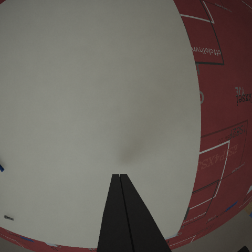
**Give me the depth of pixel <78, 5>. Roughly is fine.**
about 7 centimeters

**Tell me how far it is between pixel <147, 92> and pixel <202, 45>. Roughly is fine.**
about 9 centimeters

**Estimate depth: pixel <147, 92>. Roughly is fine.**
about 10 centimeters

**Give an estimate of the distance between pixel <213, 78> and pixel <231, 69>. Roughly is fine.**
about 4 centimeters

**Are the camera and pixel <249, 100> separated by more than 30 centimeters?**
no

**I want to know how far pixel <36, 169> is from the camera. Roughly is fine.**
about 11 centimeters

**How far from the camera would you say pixel <202, 45> is? Roughly is fine.**
about 10 centimeters

**How far is pixel <36, 169> to pixel <249, 100>? Roughly is fine.**
about 30 centimeters

